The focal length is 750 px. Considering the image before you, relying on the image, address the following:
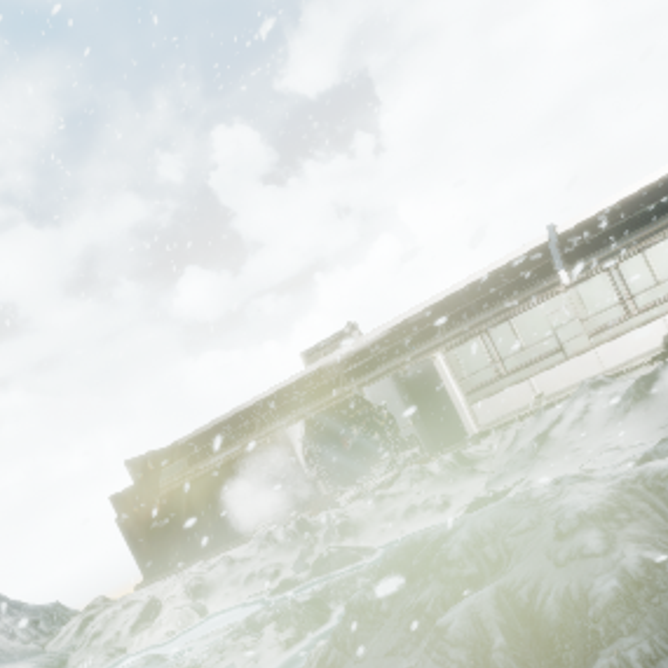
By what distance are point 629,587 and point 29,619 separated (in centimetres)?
2469

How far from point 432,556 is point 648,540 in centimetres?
250

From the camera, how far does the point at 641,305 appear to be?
21084 millimetres

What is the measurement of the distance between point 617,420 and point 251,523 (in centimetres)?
1333

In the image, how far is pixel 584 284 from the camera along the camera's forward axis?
21.6m

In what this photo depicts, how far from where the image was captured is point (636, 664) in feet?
16.1

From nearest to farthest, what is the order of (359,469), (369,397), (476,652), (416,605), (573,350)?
(476,652), (416,605), (573,350), (369,397), (359,469)

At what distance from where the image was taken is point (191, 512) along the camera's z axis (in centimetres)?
2660

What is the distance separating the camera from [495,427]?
73.8 ft

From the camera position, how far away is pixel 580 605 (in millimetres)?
5533

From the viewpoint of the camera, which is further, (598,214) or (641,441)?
(598,214)

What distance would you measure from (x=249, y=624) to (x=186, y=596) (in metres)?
7.67

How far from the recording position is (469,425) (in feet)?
75.2

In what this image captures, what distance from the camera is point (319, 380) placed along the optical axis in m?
26.9

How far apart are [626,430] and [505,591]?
37.0ft

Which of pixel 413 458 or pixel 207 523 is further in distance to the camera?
pixel 207 523

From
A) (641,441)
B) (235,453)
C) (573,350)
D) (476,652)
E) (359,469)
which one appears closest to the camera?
(476,652)

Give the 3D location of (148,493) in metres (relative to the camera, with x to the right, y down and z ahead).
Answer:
(-7.22, 6.26, 27.90)

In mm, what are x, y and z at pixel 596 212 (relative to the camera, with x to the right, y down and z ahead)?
(7577, -3234, 24407)

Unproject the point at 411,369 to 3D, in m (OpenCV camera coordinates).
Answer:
(2.26, 1.28, 23.51)

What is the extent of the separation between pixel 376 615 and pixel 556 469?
953 cm

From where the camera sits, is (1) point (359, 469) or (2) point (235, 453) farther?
(1) point (359, 469)

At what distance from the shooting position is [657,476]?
22.6 ft
